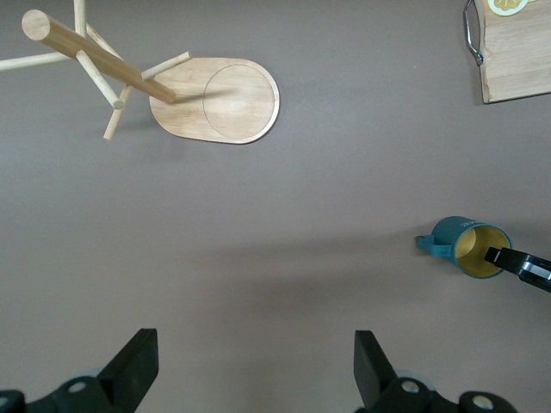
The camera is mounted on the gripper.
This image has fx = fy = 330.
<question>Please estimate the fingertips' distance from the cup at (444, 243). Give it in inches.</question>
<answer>about 16.8 inches</answer>
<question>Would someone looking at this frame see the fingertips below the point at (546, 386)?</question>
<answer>no</answer>
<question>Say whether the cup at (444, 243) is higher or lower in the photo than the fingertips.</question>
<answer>higher</answer>
